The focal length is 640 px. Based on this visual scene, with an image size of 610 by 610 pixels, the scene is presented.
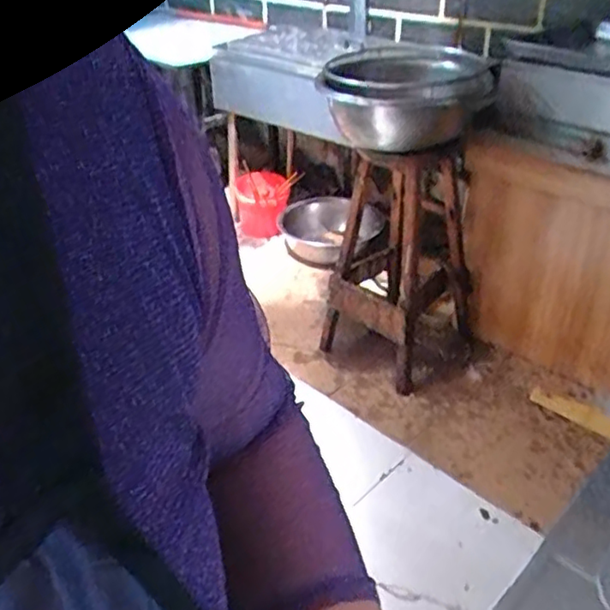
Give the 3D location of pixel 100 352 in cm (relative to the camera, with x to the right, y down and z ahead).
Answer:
(-6.3, 1.5, 19.6)

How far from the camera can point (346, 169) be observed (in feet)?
9.006

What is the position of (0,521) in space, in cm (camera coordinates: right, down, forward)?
(-7.9, 5.6, 16.5)

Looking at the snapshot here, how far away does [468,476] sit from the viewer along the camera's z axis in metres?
1.636

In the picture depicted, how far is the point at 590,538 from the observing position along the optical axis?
0.716 metres

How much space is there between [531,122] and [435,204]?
1.078 ft

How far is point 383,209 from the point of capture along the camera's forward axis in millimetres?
2661

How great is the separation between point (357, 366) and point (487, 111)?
33.94 inches

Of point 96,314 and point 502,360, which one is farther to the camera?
point 502,360

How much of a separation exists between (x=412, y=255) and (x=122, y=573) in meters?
1.506

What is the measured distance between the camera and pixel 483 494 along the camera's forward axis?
1.579 meters

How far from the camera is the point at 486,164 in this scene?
1861mm

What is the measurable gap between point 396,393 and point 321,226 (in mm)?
941

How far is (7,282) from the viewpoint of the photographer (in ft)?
0.590

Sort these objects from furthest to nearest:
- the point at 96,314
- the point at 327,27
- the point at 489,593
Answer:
the point at 327,27 → the point at 489,593 → the point at 96,314

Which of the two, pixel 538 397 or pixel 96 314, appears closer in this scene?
pixel 96 314

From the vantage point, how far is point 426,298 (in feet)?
6.423

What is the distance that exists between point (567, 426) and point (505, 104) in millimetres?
912

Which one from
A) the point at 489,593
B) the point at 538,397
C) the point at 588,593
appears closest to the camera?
the point at 588,593

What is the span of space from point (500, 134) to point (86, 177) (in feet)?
5.863

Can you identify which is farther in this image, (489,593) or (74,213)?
(489,593)

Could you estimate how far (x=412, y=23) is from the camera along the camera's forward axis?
216.8 cm

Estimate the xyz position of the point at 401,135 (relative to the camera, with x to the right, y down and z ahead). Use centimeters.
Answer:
(23.4, -41.0, 154.2)
